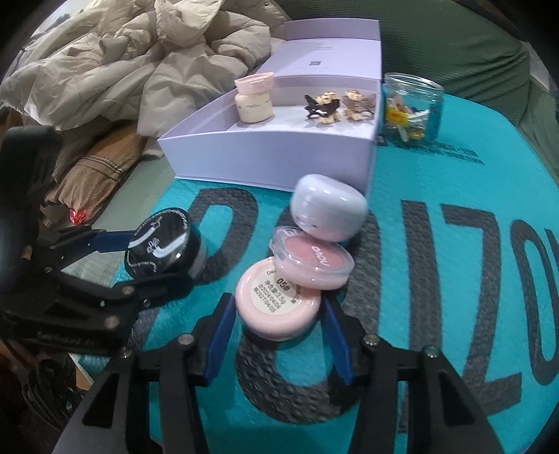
Operator: Stretching a string straight from the camera to each, which of the beige jacket located at (160, 82) or the pink compact located at (309, 262) needs more string?
Robot: the beige jacket
Operator: A curtain is raised over the photo from its bottom edge. Which of the beige jacket located at (160, 82) or the pink compact located at (309, 262) gets covered first?
Robot: the pink compact
Operator: Because of the beige jacket located at (160, 82), which side of the frame is the safe lane, right or left?
Robot: right
Operator: Using a camera frame where z increases straight out from the lens, is the z value of the beige jacket located at (160, 82) larger than that of the pink compact located at (309, 262)?
Robot: yes
Operator: With image rows numbered from the top starting at zero, is the row number of the pink compact located at (309, 262) larger than that of the beige jacket located at (160, 82)?
Robot: yes
Operator: If the pink compact located at (309, 262) slid steadily leftward across the picture while the beige jacket located at (160, 82) stayed put, would their side-to-side gap shrink at first?
Robot: yes
